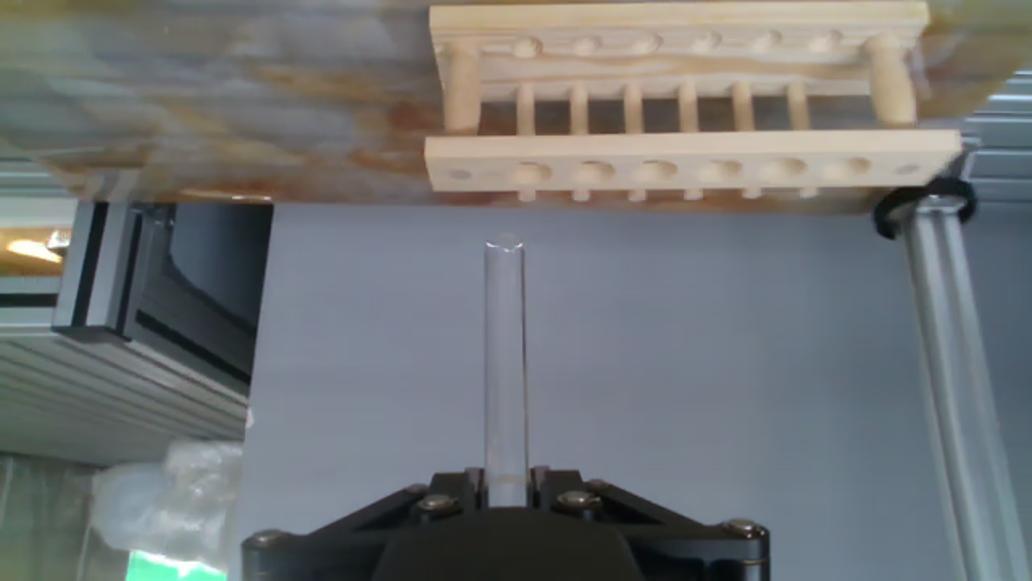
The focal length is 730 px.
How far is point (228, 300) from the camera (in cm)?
81.4
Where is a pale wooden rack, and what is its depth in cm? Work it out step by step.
Position in the image: (574, 54)
Edge pixels: (445, 105), (915, 98)
Apparent size = √((915 - 445)² + (105 - 98)²) = 470 px
Real size ≈ 22.0 cm
Distance = focal length · real size / apparent size = 730 · 22.0 / 470 = 34.2 cm
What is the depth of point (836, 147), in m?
0.32
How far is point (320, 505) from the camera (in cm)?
63.2
